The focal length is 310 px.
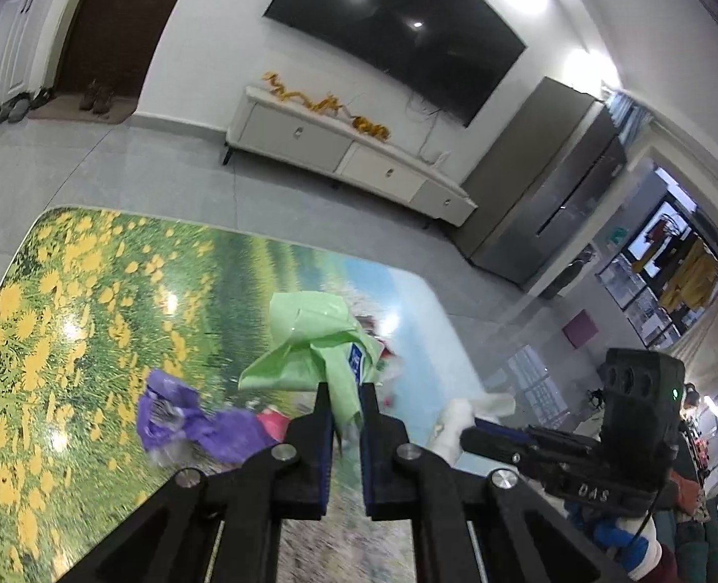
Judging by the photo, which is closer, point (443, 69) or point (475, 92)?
point (443, 69)

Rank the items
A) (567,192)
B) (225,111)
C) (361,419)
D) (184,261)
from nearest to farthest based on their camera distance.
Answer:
(361,419), (184,261), (225,111), (567,192)

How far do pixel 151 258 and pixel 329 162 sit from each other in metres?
1.582

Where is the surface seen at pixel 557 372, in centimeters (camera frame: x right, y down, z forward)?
(157.7, 60.7, 203.6)

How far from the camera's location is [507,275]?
2600mm

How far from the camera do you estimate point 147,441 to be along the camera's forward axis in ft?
0.471

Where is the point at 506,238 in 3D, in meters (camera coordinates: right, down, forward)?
(1.144, -0.420, 2.205)

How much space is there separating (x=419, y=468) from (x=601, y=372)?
13.456ft

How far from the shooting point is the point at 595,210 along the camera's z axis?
2259 millimetres

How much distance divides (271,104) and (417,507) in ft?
5.402

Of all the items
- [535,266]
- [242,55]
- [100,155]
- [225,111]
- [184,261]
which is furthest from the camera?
[535,266]

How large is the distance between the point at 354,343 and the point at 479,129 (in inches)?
99.28

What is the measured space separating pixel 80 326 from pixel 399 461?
25.9cm

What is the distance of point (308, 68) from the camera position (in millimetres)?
1427

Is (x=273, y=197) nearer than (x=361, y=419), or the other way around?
(x=361, y=419)

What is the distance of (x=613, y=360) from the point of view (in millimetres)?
184

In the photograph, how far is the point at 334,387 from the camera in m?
0.110

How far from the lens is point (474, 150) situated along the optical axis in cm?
222.1

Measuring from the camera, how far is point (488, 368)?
1445mm

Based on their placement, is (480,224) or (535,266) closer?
(480,224)

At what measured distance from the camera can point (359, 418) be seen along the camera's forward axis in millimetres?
105

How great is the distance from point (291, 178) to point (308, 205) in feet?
0.947

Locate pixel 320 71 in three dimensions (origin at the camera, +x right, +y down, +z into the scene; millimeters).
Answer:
(-204, -1273, 1464)
